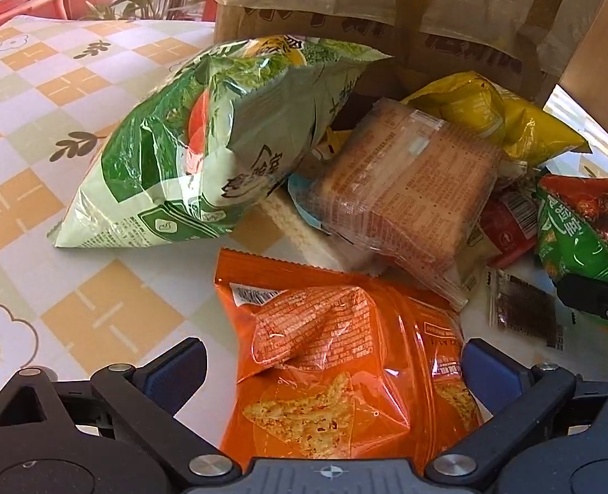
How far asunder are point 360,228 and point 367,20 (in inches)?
6.00

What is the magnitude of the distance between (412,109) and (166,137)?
0.449 feet

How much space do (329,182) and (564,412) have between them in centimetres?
14.6

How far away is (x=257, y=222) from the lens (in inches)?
9.54

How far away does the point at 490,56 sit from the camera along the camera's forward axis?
10.73 inches

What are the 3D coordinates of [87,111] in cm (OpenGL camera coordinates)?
(-17.3, 10.6, -28.5)

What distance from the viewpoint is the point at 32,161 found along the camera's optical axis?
0.240 m

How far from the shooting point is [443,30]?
0.253 meters

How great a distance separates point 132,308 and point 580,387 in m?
0.190

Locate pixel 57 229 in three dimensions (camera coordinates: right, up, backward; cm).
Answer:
(-14.4, 1.0, -21.1)

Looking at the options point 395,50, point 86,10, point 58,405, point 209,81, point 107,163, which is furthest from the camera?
point 86,10

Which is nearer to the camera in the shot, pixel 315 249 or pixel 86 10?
pixel 315 249

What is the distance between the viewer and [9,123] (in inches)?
10.27

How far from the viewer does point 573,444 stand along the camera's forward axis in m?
0.055

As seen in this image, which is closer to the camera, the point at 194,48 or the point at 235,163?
the point at 235,163

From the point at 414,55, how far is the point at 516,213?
0.444 feet

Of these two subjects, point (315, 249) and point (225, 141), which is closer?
point (225, 141)

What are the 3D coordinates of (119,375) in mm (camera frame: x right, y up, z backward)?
(-45, -31, -91)

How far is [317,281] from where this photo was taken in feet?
0.556

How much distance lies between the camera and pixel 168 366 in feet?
0.357

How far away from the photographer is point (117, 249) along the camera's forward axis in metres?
0.213

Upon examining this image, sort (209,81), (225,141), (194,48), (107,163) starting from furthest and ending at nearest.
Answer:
1. (194,48)
2. (107,163)
3. (209,81)
4. (225,141)

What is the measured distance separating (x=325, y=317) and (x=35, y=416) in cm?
10.6
